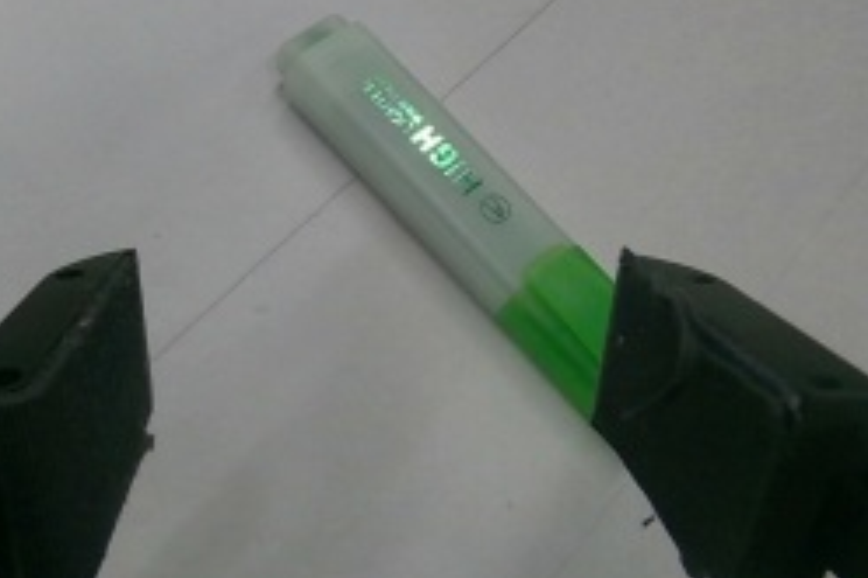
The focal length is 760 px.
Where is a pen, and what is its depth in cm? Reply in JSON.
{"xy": [442, 187], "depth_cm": 16.6}
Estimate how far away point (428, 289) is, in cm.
16.8
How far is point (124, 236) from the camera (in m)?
0.17
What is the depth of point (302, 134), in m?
0.18
